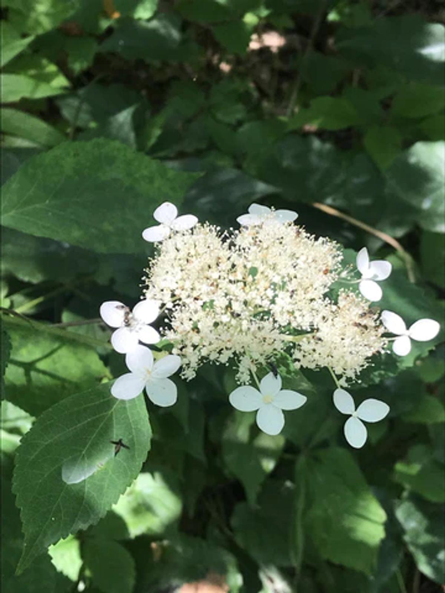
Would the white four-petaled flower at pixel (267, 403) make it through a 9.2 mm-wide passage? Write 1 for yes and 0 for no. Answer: 0
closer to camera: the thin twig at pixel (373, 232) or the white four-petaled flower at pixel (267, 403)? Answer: white four-petaled flower
